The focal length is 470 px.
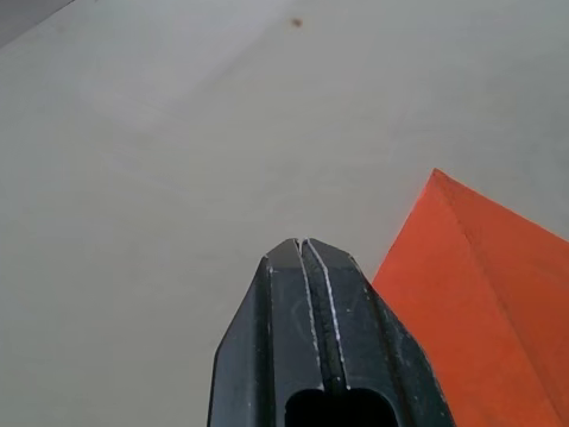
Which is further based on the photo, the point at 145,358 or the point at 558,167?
the point at 558,167

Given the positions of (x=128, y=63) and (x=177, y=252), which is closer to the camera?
(x=177, y=252)

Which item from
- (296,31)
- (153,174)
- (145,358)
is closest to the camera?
(145,358)

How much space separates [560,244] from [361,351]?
0.253 ft

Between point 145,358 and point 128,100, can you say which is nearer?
point 145,358

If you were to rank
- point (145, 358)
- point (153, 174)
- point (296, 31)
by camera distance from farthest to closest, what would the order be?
point (296, 31), point (153, 174), point (145, 358)

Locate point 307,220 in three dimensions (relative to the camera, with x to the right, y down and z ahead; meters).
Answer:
(0.005, 0.002, 0.114)

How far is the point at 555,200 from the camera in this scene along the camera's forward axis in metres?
0.122

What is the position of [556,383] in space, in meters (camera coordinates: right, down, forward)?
(0.053, 0.033, 0.093)

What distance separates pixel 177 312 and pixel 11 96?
79 millimetres

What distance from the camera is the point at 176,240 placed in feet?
0.357

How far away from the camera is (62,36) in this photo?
139 millimetres

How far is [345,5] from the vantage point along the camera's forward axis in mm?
155

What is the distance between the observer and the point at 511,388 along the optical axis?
9.1 cm

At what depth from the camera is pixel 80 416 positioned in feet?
0.290

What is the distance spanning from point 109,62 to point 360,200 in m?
0.082

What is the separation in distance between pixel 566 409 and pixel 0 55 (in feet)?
0.544

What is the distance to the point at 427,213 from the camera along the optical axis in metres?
0.117

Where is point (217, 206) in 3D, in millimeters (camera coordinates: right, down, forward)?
(-16, -2, 114)

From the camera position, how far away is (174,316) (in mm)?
100

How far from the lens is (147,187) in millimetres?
115
